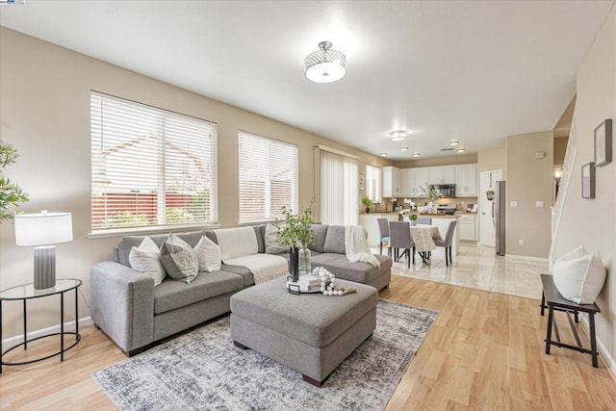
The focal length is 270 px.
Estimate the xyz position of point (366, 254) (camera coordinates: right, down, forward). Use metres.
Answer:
(0.81, 0.68, 3.77)

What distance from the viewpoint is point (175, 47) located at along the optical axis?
263 cm

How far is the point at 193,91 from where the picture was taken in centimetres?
371

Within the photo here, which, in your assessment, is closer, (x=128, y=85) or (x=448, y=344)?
(x=448, y=344)

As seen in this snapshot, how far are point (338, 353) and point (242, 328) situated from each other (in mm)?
820

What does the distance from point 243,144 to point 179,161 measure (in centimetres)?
113

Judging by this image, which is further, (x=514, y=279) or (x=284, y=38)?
(x=514, y=279)

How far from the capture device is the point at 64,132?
104 inches

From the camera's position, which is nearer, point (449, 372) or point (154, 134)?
point (449, 372)

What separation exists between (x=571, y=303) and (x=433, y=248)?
2.97 metres

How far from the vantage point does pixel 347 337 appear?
209 cm

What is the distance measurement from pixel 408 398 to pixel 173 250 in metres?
2.37

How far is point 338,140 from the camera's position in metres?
6.56

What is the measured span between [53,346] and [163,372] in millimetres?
1203

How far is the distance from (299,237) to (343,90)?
2.25m

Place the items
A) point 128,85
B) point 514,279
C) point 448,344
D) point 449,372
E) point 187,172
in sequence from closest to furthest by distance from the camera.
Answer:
point 449,372
point 448,344
point 128,85
point 187,172
point 514,279

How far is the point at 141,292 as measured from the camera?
7.31 ft

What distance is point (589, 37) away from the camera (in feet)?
8.02

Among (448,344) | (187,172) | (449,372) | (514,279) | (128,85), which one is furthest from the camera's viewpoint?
(514,279)

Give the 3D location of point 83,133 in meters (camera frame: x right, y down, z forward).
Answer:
(-2.28, -0.73, 2.76)

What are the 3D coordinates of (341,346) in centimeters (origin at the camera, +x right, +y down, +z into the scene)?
(25, 104, 201)

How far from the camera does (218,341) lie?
97.6 inches

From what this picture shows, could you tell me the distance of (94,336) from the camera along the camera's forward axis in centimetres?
257
